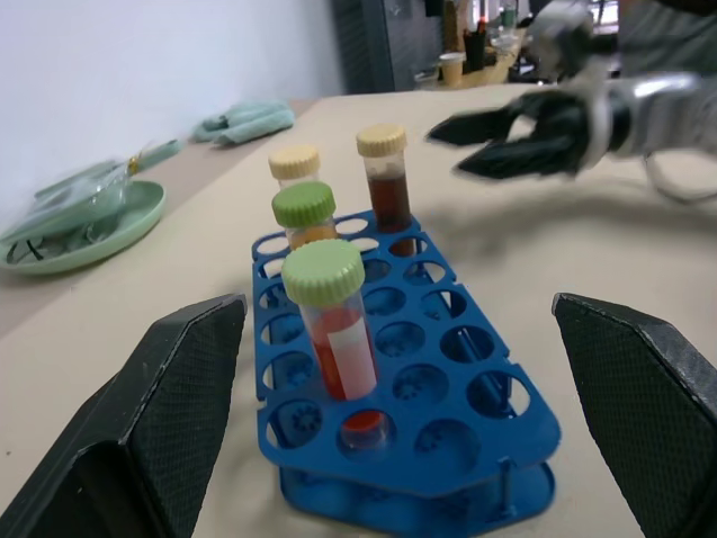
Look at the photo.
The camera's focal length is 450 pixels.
What's the distance from my viewpoint to the point at (x=3, y=267)? Report lengths in m.
about 0.47 m
Now find how far the point at (x=638, y=398) is from the point at (x=342, y=244). Report lengths in m.
about 0.13 m
Depth to the point at (x=638, y=398), please. Report lengths in m.
about 0.07 m
